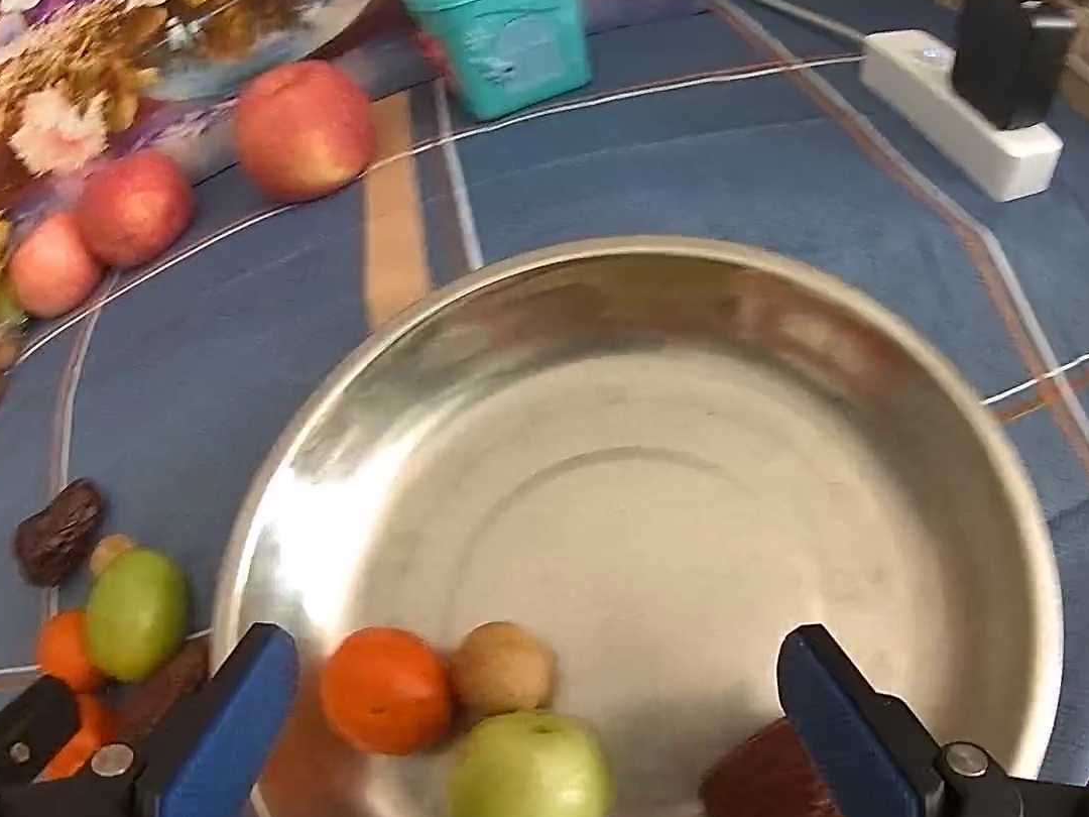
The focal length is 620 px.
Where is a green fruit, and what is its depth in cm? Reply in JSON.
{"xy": [533, 788], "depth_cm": 12.5}
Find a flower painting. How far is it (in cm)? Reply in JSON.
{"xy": [108, 14], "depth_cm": 23.8}
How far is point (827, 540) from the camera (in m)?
0.17
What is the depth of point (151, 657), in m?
0.18
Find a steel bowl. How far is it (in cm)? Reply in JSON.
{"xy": [662, 455], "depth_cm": 19.3}
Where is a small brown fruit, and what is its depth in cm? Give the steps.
Position in the image: (499, 665)
Endpoints: (451, 675), (554, 659)
Size in the image = √((554 − 451)² + (675 − 659)²) = 104 px
Actual size ≈ 2.8 cm
Depth = focal length × actual size / size in the image = 620 × 2.8 / 104 = 16.7 cm
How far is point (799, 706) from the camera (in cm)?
9.6
